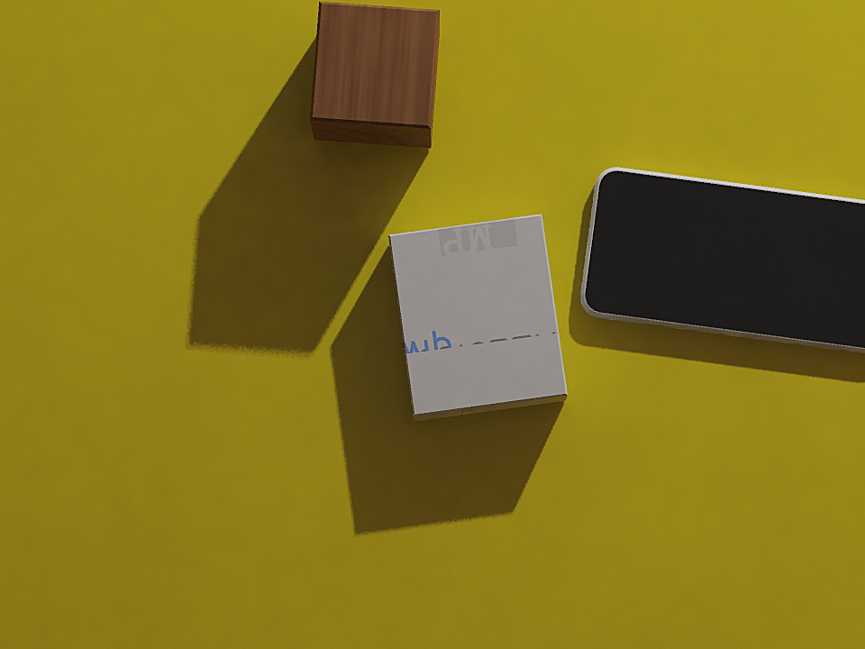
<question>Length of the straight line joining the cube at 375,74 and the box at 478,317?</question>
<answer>Straight line: 0.12 meters.</answer>
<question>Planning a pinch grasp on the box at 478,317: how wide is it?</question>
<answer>It measures about 0.07 meters.</answer>
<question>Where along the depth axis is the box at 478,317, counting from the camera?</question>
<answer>It's roughly 1.56 meters from the lens.</answer>
